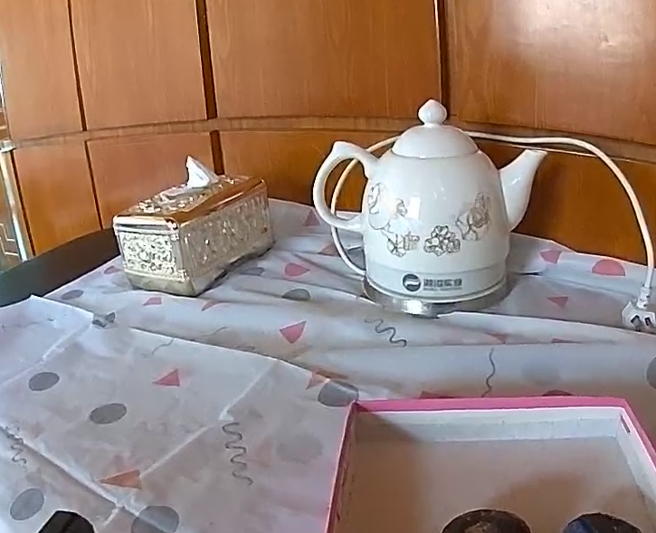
What's the distance to the surface at (590, 148) from the camera position? Roughly is fine. Spell it out.
Five hundred two millimetres
Pick the nearer of the surface at (402, 405) and the surface at (36, 240).
The surface at (402, 405)
Depth estimate for the surface at (612, 433), please. Roughly is fine. Spell it out.
Three hundred twenty-two millimetres
Please report the distance between the lens and the surface at (472, 279). Roughly is fine. Spell it out.
Five hundred fourteen millimetres
